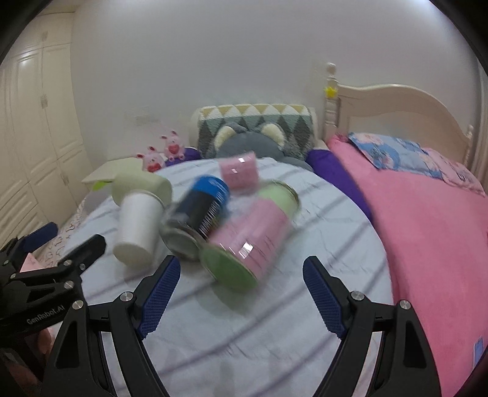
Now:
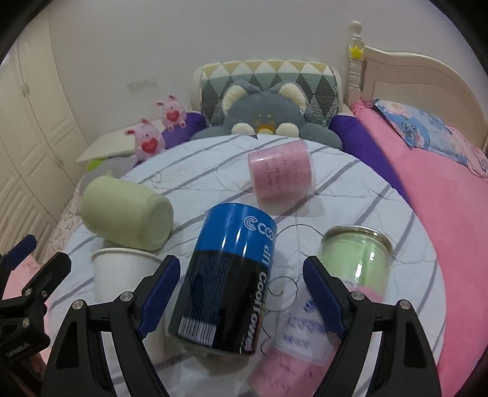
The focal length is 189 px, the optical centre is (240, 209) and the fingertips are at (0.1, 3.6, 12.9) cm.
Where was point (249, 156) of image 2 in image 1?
[220, 162]
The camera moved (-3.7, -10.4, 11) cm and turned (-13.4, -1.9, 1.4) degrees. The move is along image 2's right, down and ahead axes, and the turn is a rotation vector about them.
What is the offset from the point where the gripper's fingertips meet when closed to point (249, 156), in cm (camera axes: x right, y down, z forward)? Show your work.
In image 1: (220, 162)
Lens distortion: small
Corrected for the turn = (220, 162) rotated by (13.4, 1.9, -1.4) degrees = (223, 112)
Shift in y = 112 - 156 = -44 px
Pixels from centre = 112 - 209 = -97 px
Depth = (focal length * move down - pixels from centre * move ahead) / shift = (189 * (-10.4) - (-97) * 11) / (-44) = (-1965.6 - (-1067)) / (-44) = -898.6 / (-44) = 20.4 cm
Right of the camera ~ 0.9 cm
Down from the camera ~ -5.9 cm
Offset = (right, down, depth) - fingertips = (0.9, -5.9, 20.4) - (0.1, 3.6, 12.9) = (0.8, -9.5, 7.5) cm
Would the fingertips close on that exact spot? no
